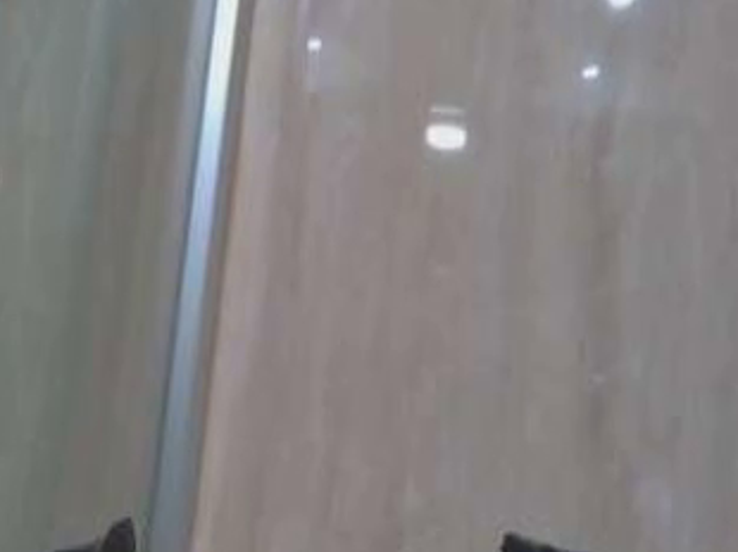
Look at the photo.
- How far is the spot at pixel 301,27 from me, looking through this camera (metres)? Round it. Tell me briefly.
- The spot at pixel 301,27 has a depth from the camera of 0.70 metres.
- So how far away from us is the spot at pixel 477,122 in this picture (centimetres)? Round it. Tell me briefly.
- The spot at pixel 477,122 appears at a camera distance of 67 centimetres.
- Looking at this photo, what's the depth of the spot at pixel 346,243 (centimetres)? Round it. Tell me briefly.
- The z-distance from the camera to the spot at pixel 346,243 is 64 centimetres.
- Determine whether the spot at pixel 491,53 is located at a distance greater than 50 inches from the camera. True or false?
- False
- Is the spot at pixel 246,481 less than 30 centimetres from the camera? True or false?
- False
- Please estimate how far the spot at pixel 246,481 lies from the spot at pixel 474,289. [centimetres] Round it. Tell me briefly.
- distance from the spot at pixel 246,481 to the spot at pixel 474,289 is roughly 22 centimetres
